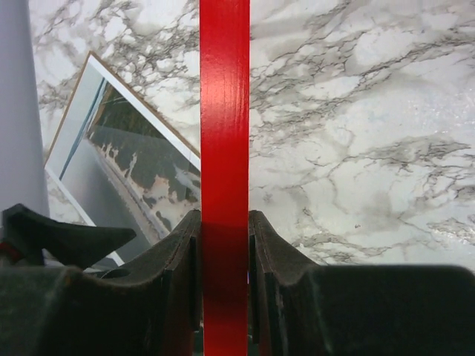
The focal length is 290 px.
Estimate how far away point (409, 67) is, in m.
0.340
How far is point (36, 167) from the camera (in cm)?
71.4
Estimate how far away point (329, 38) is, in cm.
37.6
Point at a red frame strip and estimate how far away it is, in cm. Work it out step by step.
Position in the image: (223, 18)
Opposite edges: (201, 178), (248, 178)
Apparent span = 248 - 201 = 47 px
Physical span ≈ 1.9 cm
Depth = focal length * physical span / apparent span = 290 * 1.9 / 47 = 11.7 cm
